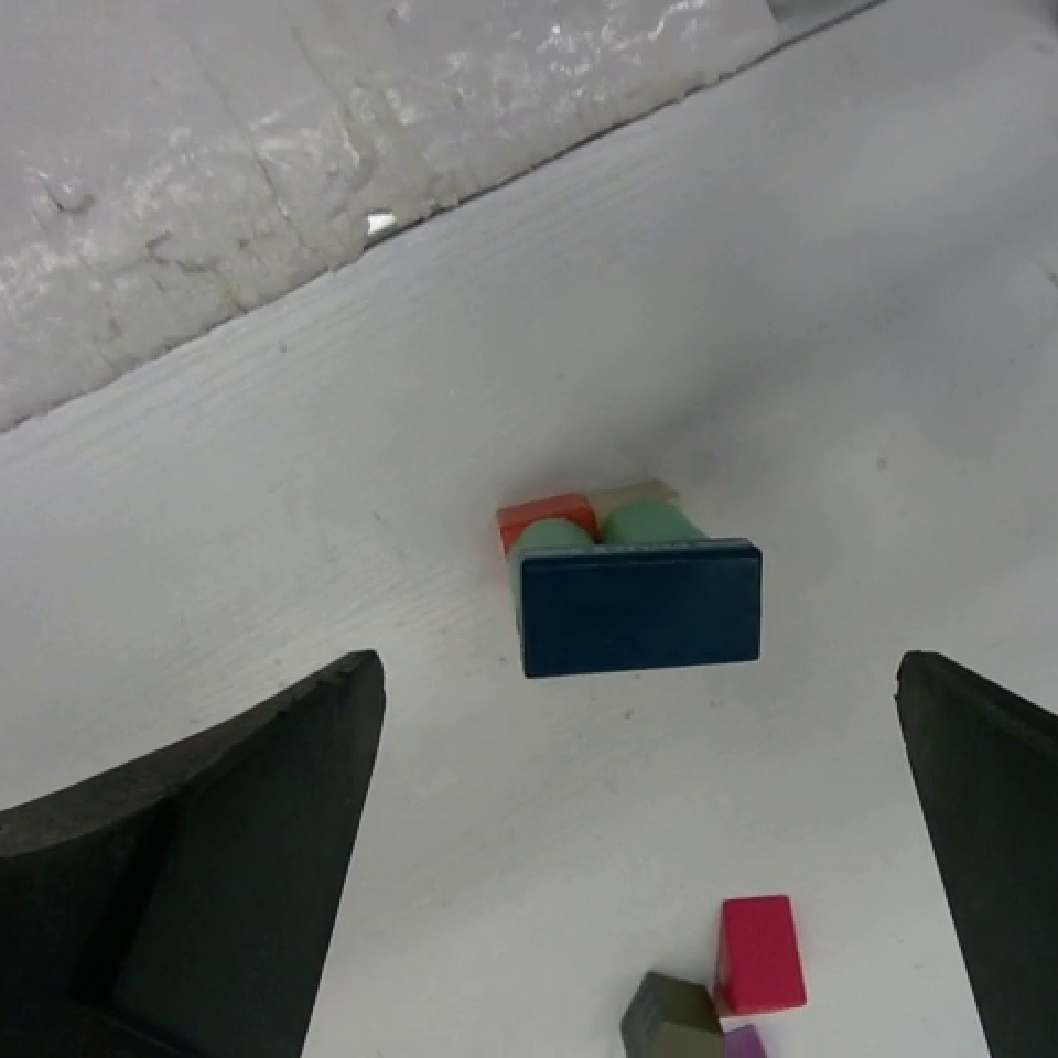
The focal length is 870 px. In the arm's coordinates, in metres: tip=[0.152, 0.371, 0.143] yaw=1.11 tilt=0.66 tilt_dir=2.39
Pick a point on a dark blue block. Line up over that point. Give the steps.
Dark blue block: at (627, 607)
Where the gripper would land: (596, 560)
Error right in the picture ~ 0.007 m
Error up in the picture ~ -0.012 m
Picture right, in the arm's axes = (cos(yaw), sin(yaw)) = (cos(1.11), sin(1.11)) = (0.445, 0.896)
Picture up, in the arm's axes = (-sin(yaw), cos(yaw)) = (-0.896, 0.445)
Move = error right * picture right + error up * picture up = 0.007 * (0.445, 0.896) + (-0.012) * (-0.896, 0.445) = (0.014, 0.001) m
Goal = tip + move = (0.152, 0.371) + (0.014, 0.001) = (0.166, 0.372) m
Length of the move = sqrt(0.014**2 + 0.001**2) = 0.014 m
Lined up before moving (within 0.02 m)? 0.014 < 0.02, so yes
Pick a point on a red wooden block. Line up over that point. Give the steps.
Red wooden block: at (759, 957)
Where the gripper would land: (596, 560)
Error right in the picture ~ 0.076 m
Error up in the picture ~ -0.191 m
Picture right, in the arm's axes = (cos(yaw), sin(yaw)) = (cos(1.11), sin(1.11)) = (0.445, 0.896)
Picture up, in the arm's axes = (-sin(yaw), cos(yaw)) = (-0.896, 0.445)
Move = error right * picture right + error up * picture up = 0.076 * (0.445, 0.896) + (-0.191) * (-0.896, 0.445) = (0.205, -0.017) m
Goal = tip + move = (0.152, 0.371) + (0.205, -0.017) = (0.357, 0.354) m
Length of the move = sqrt(0.205**2 + (-0.017)**2) = 0.206 m
Lined up before moving (within 0.02 m)? 0.206 >= 0.02, so no
